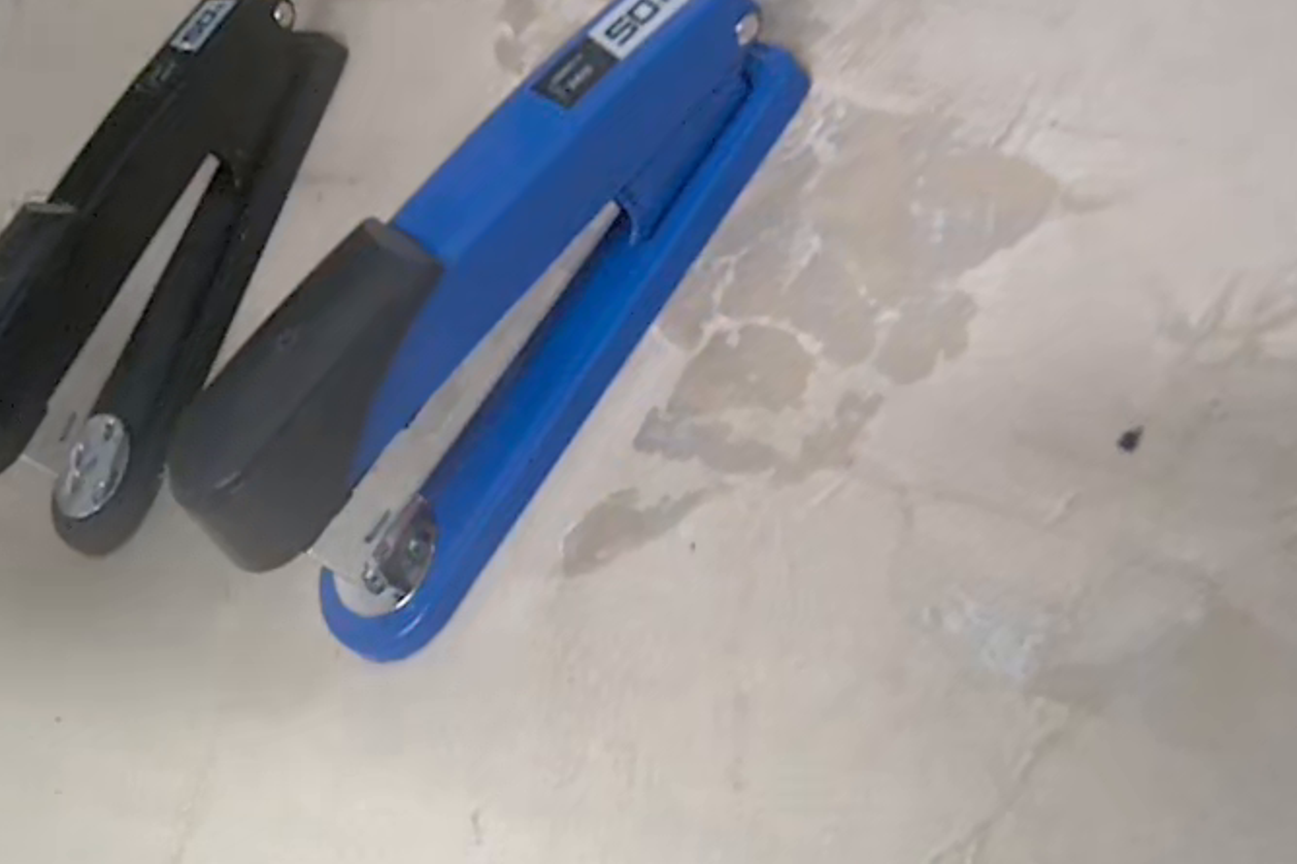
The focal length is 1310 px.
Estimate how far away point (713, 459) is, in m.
0.261
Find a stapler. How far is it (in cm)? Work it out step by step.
Pixel: (587, 187)
Opposite edges: (400, 208), (616, 373)
Apparent size = √((616 − 400)² + (373 − 208)²) = 272 px
Actual size ≈ 5.7 cm
Distance from the camera = focal length × actual size / apparent size = 1310 × 5.7 / 272 = 27.5 cm
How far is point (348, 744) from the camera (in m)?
0.287
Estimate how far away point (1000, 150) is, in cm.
25.0
